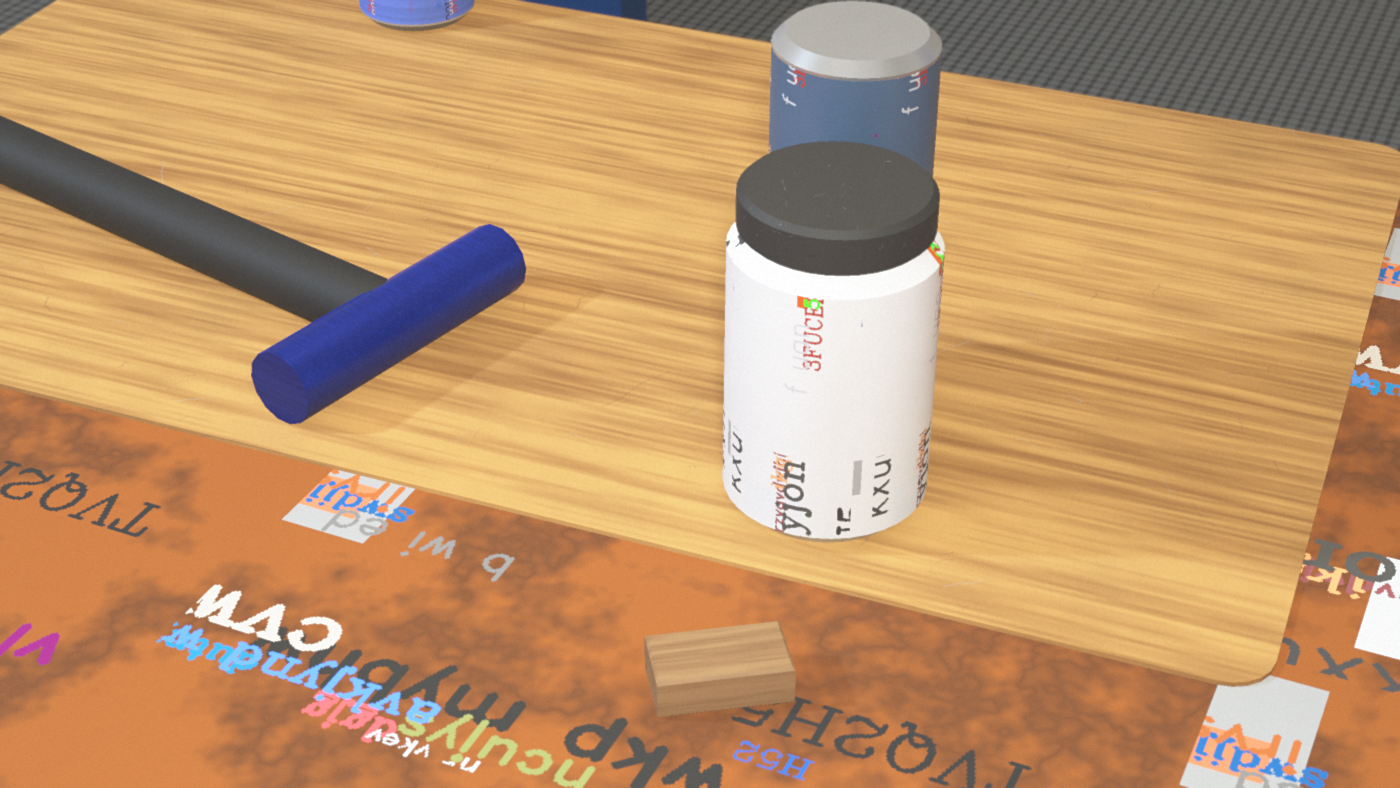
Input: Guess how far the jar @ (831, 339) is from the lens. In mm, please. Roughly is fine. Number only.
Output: 637
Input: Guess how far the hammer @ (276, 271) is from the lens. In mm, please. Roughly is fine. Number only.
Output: 781
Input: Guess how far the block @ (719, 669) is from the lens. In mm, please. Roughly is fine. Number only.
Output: 616
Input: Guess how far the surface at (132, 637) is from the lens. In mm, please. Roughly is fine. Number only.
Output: 646
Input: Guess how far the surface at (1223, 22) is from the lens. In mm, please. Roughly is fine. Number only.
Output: 2650
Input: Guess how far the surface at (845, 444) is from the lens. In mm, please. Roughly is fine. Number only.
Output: 657
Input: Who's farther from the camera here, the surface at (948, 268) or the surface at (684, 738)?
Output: surface at (948, 268)
